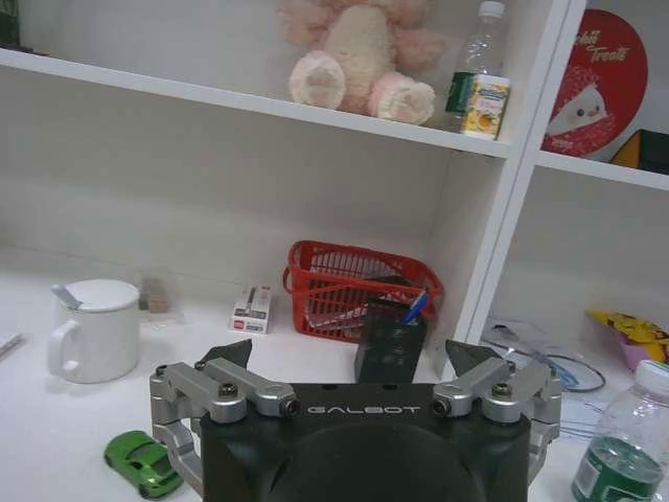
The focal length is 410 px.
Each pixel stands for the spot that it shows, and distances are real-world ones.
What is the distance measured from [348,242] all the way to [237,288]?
9.24 inches

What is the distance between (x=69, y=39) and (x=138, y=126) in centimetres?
17.3

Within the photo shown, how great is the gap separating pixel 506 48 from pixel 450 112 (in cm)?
11.2

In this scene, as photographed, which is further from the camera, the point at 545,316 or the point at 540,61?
the point at 545,316

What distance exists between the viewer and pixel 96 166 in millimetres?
754

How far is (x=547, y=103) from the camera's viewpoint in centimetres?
49.3

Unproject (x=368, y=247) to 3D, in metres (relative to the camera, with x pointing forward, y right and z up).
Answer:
(0.798, 0.076, 0.013)

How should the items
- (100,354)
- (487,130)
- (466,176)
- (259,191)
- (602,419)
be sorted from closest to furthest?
(602,419), (100,354), (487,130), (466,176), (259,191)

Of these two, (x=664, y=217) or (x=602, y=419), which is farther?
(x=664, y=217)

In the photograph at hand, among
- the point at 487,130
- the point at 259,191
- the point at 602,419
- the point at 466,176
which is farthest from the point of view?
the point at 259,191

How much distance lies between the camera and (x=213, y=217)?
781 millimetres

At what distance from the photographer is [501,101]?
0.53 metres

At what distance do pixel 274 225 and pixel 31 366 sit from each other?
0.43 m

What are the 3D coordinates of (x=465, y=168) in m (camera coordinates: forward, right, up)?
(0.657, 0.219, 0.137)

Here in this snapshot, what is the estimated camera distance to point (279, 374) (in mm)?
555

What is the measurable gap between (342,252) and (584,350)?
52.8 cm

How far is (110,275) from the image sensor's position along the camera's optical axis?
0.75 m

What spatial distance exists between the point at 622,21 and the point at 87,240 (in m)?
0.99

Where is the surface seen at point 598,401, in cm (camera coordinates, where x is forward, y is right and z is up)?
(61.1, 40.6, -22.2)

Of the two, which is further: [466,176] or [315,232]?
[315,232]

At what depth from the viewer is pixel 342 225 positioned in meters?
0.79

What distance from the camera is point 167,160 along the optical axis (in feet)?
2.46

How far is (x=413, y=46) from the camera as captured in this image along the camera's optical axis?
0.60 m
